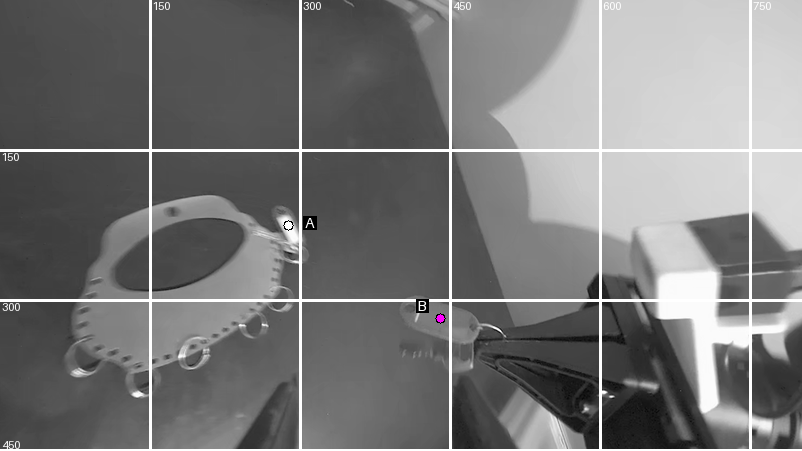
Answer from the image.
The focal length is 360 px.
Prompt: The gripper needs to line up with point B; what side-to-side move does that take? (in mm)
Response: 42 mm to the right.

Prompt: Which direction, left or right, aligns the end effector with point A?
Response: Left.

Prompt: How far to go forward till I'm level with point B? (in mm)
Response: 102 mm.

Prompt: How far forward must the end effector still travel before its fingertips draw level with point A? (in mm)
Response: 271 mm.

